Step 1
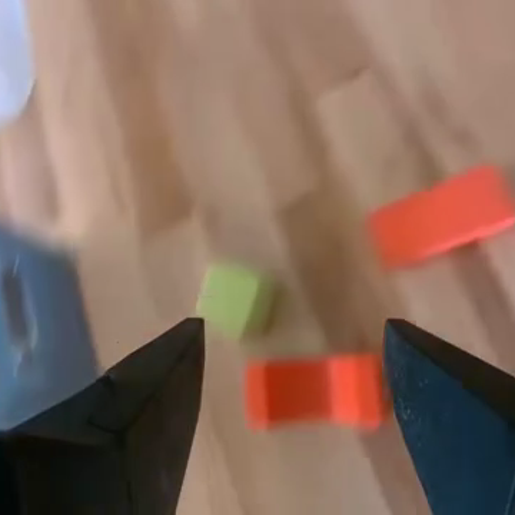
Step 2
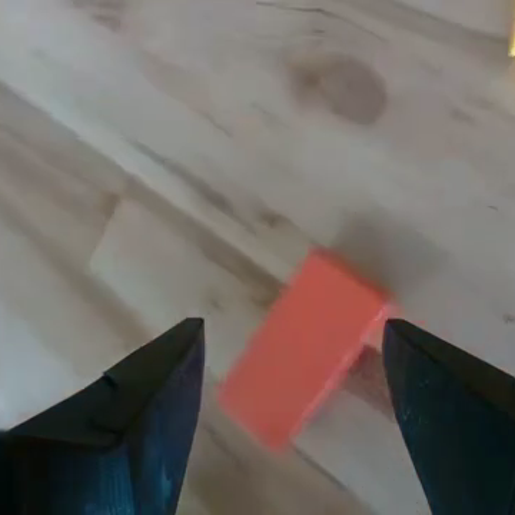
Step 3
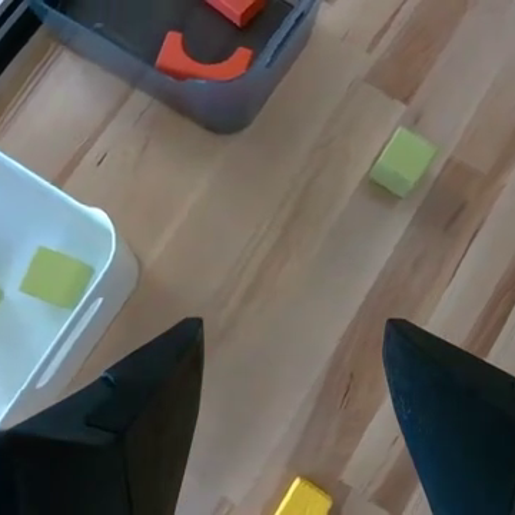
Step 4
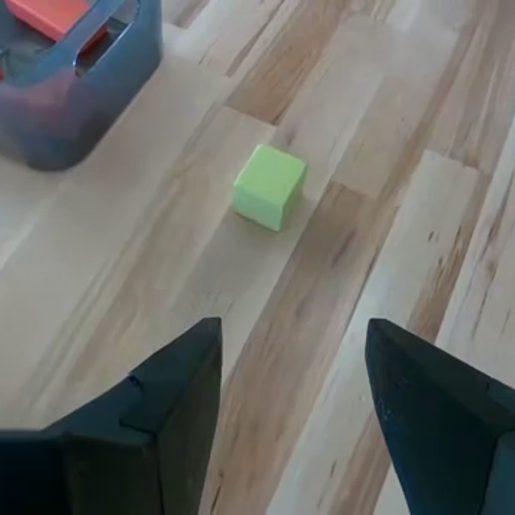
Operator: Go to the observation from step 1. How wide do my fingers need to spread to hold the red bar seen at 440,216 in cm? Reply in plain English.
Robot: About 2.9cm, judging by the image.
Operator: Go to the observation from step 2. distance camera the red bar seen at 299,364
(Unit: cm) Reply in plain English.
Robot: About 14.3cm from the camera.
